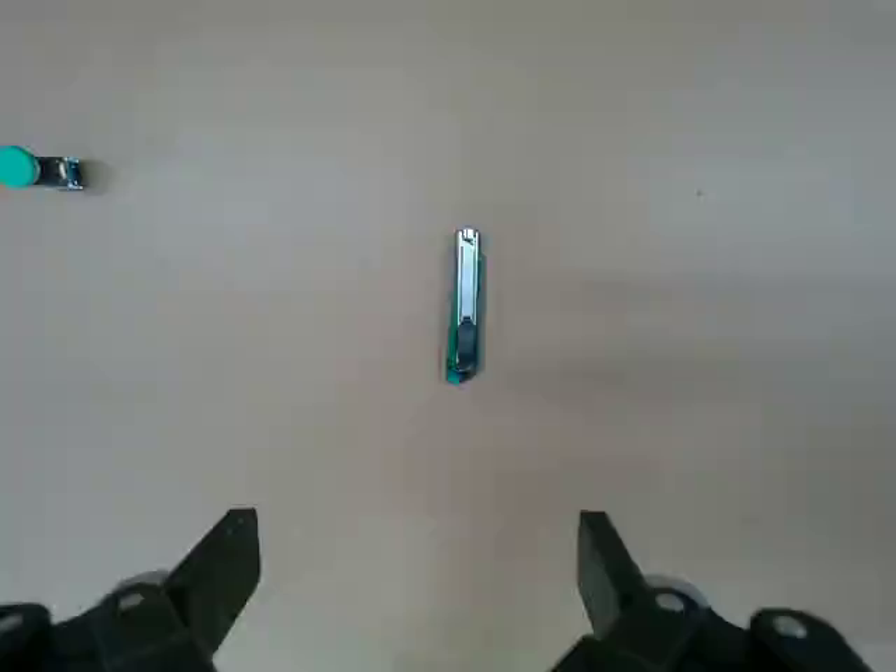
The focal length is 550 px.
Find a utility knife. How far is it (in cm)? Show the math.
Pixel: (465, 307)
Edges: (461, 383), (473, 228)
Span in pixels = sqrt((473 - 461)^2 + (383 - 228)^2) = 155 px
Real span: about 17.3 cm
Depth = focal length * real span / span in pixels = 550 * 17.3 / 155 = 61.4 cm
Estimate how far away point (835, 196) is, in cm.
58.7
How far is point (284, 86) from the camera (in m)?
0.56
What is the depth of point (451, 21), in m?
0.55
